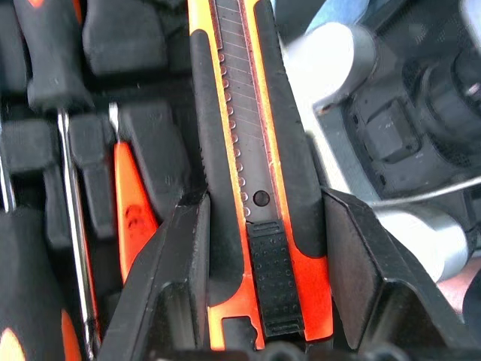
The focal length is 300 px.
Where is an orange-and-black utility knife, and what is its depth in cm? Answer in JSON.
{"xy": [269, 283], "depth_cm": 8.8}
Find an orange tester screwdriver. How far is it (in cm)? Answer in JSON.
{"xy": [137, 225], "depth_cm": 10.8}
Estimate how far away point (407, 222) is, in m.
0.293
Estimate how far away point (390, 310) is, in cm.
6.3
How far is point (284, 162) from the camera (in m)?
0.099
